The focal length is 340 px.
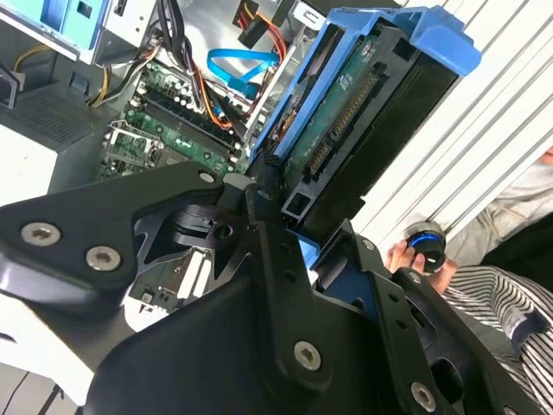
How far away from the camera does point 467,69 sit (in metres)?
0.10

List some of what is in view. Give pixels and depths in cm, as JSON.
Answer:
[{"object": "blue-lit button", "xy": [425, 241], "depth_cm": 53.4}, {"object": "striped sleeve", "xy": [484, 303], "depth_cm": 84.2}]

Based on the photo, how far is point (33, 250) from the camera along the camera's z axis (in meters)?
0.06

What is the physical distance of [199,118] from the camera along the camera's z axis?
0.46 m

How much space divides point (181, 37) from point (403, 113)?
302mm

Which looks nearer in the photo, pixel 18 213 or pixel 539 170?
pixel 18 213

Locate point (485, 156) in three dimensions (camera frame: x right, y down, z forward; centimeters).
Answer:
(30.6, -7.3, 49.5)

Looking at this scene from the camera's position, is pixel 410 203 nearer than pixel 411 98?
No

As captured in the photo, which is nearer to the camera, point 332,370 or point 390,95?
point 332,370

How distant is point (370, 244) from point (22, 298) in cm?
10.4

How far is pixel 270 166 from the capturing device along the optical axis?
0.14m

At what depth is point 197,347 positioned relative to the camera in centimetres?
6.2

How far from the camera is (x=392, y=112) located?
0.11 meters

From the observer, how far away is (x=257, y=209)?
109 millimetres

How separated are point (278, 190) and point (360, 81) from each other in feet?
0.15

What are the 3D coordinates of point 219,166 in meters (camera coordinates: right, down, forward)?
(-0.081, -0.058, 0.505)

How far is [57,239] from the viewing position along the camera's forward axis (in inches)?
2.55

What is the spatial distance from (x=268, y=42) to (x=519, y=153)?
1.277ft
